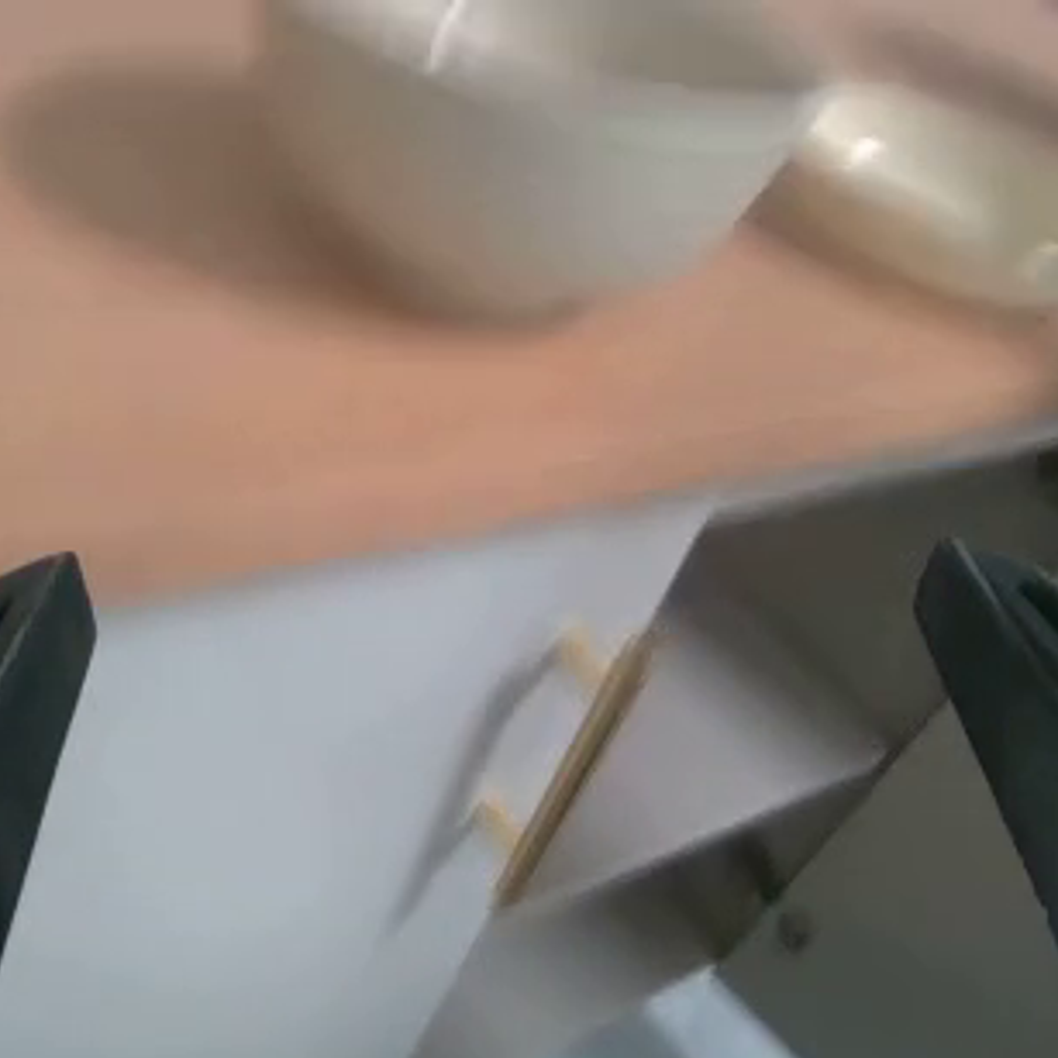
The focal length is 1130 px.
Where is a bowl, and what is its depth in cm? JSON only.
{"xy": [535, 143], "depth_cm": 19.7}
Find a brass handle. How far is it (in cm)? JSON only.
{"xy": [618, 673], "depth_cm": 32.5}
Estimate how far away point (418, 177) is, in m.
0.214
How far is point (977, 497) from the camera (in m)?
0.646
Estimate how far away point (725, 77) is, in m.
0.282
